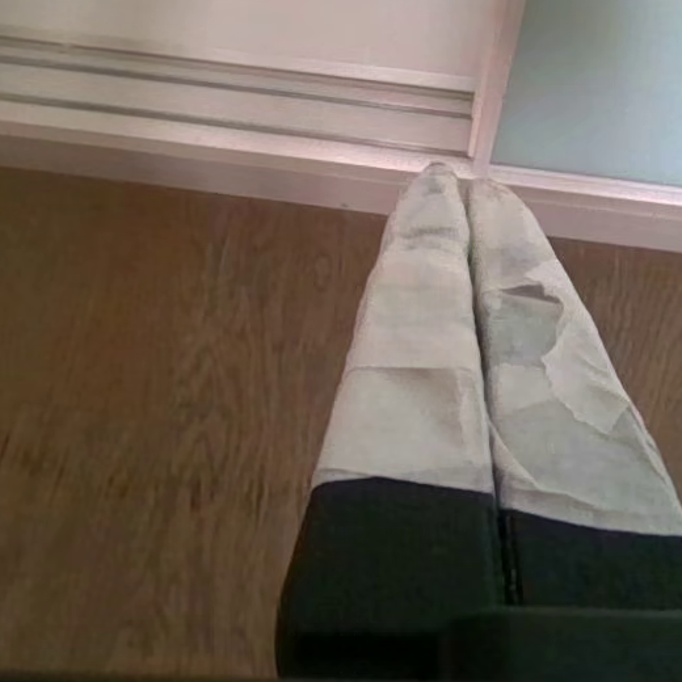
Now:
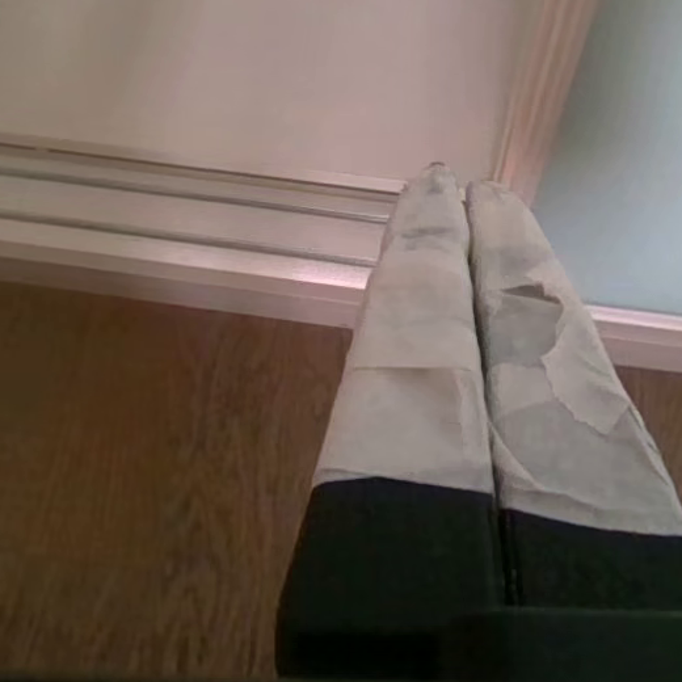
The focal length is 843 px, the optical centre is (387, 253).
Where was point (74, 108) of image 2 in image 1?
[93, 7]
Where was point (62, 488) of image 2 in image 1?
[83, 348]
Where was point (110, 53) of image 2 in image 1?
out of view
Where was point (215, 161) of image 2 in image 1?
[225, 54]
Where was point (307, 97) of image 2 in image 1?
out of view
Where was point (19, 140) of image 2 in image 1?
[42, 35]
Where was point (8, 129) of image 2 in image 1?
[32, 25]
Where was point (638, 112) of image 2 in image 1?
out of view
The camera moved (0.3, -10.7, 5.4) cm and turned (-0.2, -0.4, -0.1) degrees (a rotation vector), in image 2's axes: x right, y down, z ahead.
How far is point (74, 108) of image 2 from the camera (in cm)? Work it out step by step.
Match in image 1: (93, 7)
Lens distortion: small
Corrected for the turn = (93, 7) rotated by (0.2, 0.4, 0.1) degrees = (100, 4)
Shift in y = 4 - 108 = -104 px
Pixels from centre = 4 - 253 = -249 px
Depth = (focal length × move down - pixels from centre × move ahead) / shift = (843 × (-10.7) - (-249) × 5.4) / (-104) = (-9020.1 - (-1344.6)) / (-104) = -7675.5 / (-104) = 73.8 cm
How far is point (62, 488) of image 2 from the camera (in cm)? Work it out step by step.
Match in image 1: (83, 348)
Lens distortion: small
Corrected for the turn = (83, 348) rotated by (0.2, 0.4, 0.1) degrees = (90, 344)
Shift in y = 344 - 488 = -144 px
Pixels from centre = 344 - 253 = 91 px
Depth = (focal length × move down - pixels from centre × move ahead) / shift = (843 × (-10.7) - 91 × 5.4) / (-144) = (-9020.1 - 491.4) / (-144) = -9511.5 / (-144) = 66.1 cm
